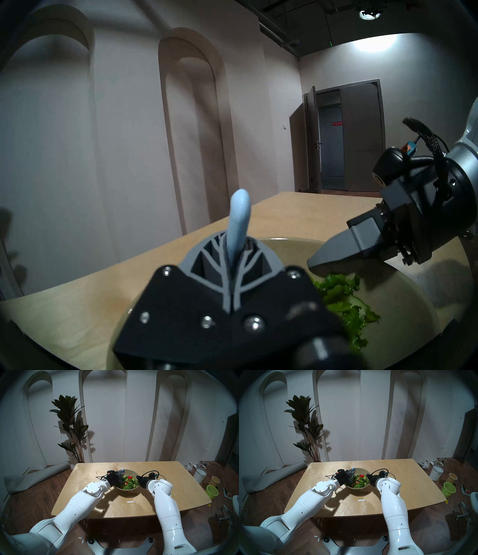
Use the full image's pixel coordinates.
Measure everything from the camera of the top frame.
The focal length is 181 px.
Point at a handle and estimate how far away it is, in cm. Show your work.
Pixel: (239, 214)
Edges: (227, 229), (247, 232)
Size in pixels = sqrt((247 - 227)**2 + (232 - 229)**2) = 20 px
Actual size ~ 1.1 cm
Distance = focal length * actual size / size in pixels = 181 * 1.1 / 20 = 10.0 cm
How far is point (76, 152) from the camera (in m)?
1.073
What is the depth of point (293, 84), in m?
3.646
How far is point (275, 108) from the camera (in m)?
3.118
